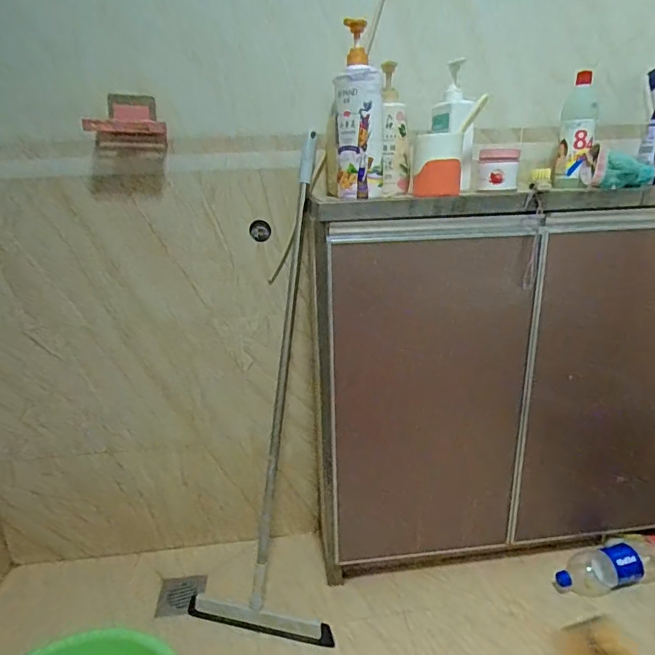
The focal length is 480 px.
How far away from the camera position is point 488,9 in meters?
0.90

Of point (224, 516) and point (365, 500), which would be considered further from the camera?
point (224, 516)

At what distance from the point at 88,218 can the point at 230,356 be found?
1.318ft

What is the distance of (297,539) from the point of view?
110.9 centimetres

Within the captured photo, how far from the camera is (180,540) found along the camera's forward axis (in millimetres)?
1136

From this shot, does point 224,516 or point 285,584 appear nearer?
point 285,584

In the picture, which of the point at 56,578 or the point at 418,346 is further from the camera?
the point at 56,578

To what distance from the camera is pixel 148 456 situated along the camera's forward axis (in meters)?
1.12

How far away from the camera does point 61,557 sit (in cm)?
110.7

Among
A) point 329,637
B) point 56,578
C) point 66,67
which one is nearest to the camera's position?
point 329,637

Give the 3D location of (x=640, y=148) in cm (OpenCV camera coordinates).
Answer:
(58.5, -33.5, 89.1)

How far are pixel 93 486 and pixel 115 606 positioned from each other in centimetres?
27.0

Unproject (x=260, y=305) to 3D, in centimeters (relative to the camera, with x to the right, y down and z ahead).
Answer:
(-14.1, -4.8, 101.1)

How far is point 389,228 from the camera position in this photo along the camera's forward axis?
78.3 centimetres

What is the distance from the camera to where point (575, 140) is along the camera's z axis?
847mm

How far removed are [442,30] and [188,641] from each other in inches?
49.41

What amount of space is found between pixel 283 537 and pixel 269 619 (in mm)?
205

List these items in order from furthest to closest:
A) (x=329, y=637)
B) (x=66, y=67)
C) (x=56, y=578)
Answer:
(x=56, y=578), (x=66, y=67), (x=329, y=637)

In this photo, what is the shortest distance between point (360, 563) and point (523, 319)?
1.986 ft

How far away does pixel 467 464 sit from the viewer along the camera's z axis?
0.97 m

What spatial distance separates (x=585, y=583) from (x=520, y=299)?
2.017 feet

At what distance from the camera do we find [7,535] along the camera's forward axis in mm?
1037

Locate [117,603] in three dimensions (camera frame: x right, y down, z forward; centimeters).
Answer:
(-47.7, 62.7, 108.1)
